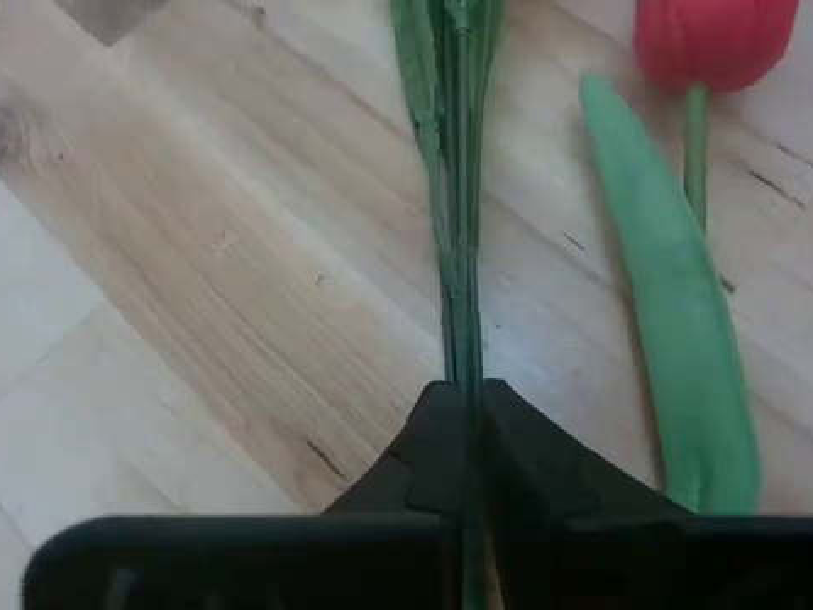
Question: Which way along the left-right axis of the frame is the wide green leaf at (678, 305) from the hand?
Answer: right

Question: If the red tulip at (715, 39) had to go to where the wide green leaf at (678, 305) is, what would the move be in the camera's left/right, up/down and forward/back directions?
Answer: left: 0 inches, down: 2 inches, back: 0 inches

